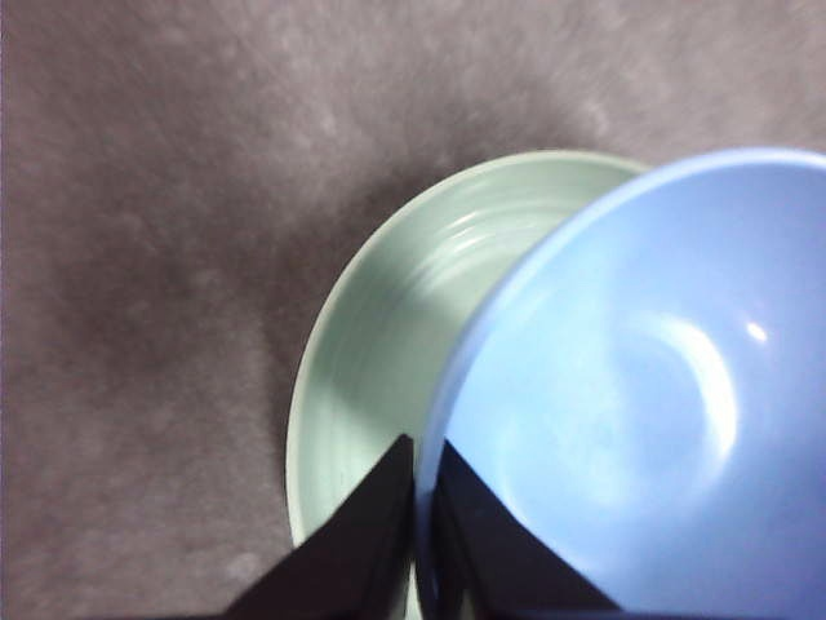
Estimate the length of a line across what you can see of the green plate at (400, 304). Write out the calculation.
Actual size: about 12.9 cm
Edge pixels: (286, 466), (550, 151)
Size in the image = sqrt((550 - 286)^2 + (466 - 151)^2) = 411 px
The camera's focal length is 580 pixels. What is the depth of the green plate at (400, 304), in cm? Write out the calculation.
Distance from the camera = focal length * actual size / size in the image = 580 * 12.9 / 411 = 18.2 cm
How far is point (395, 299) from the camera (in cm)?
19.0
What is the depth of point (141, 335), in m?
0.179
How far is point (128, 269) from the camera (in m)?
0.181
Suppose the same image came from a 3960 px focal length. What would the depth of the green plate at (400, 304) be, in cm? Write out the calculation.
Distance from the camera = focal length * actual size / size in the image = 3960 * 12.9 / 411 = 124.3 cm
